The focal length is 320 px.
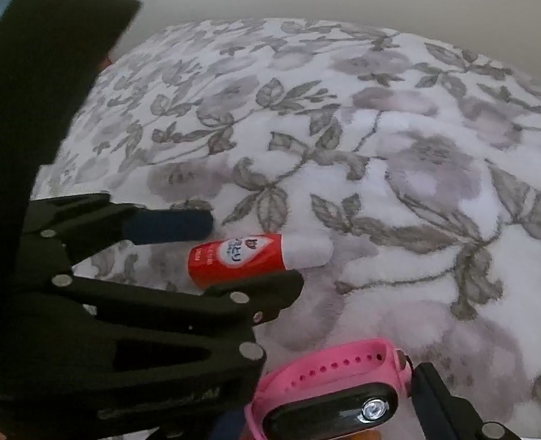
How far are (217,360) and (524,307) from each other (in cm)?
14.3

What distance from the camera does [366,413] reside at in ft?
0.274

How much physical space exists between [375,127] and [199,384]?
201 millimetres

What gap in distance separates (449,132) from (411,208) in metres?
0.077

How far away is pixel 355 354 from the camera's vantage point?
9.9cm

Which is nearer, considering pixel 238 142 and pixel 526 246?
pixel 526 246

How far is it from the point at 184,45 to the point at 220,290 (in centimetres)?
51.7

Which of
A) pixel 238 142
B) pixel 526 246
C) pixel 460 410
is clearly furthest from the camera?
pixel 238 142

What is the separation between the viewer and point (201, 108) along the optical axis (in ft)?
1.013

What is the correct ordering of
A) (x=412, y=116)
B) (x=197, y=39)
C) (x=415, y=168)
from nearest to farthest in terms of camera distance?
1. (x=415, y=168)
2. (x=412, y=116)
3. (x=197, y=39)

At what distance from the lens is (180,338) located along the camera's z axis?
3.11 inches

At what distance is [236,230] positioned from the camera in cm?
19.8

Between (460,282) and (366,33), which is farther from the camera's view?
(366,33)

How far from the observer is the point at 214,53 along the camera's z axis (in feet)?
1.325

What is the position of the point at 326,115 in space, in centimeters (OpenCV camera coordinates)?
(4.0, -8.1, 23.6)

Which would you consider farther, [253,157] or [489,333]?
[253,157]

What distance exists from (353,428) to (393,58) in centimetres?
31.1

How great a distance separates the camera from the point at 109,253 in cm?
22.7

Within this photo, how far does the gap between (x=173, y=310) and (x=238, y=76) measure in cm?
30.3

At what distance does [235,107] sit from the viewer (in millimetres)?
287

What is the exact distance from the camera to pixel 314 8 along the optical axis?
1.318 ft

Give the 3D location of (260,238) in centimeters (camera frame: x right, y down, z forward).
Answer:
(-0.5, 0.9, 16.6)

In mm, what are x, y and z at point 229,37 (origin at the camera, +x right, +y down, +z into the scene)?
(-73, -279, 432)
